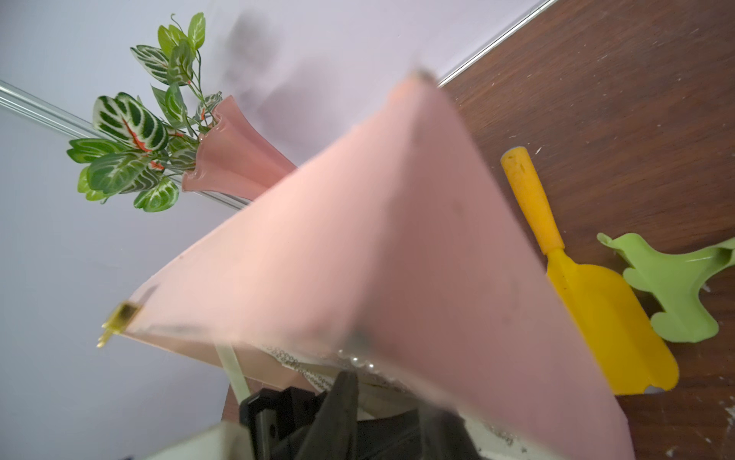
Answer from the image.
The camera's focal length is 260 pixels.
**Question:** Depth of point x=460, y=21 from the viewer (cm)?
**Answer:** 37.1

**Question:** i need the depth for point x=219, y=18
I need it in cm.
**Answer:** 38.7

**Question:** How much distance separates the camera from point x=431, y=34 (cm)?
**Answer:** 38.6

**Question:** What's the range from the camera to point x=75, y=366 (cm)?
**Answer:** 42.8

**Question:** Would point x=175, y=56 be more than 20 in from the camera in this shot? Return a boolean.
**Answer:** false

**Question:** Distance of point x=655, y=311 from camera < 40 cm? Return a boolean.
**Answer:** true

